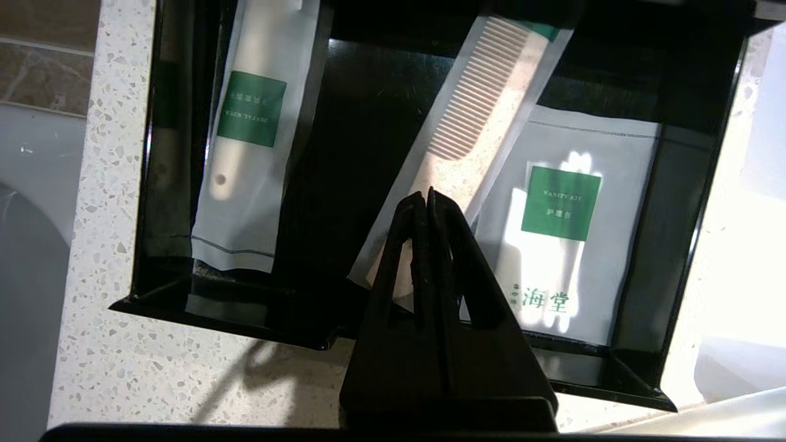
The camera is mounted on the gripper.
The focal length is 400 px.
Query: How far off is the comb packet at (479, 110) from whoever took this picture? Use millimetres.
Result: 172 mm
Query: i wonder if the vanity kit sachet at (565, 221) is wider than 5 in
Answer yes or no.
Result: no
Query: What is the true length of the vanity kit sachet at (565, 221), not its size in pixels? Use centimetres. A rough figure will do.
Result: 10 cm
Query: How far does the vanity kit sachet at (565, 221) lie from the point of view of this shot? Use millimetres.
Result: 172 mm
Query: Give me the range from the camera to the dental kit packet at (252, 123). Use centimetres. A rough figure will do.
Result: 17 cm
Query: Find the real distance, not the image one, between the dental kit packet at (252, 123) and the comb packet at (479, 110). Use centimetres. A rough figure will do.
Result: 10 cm
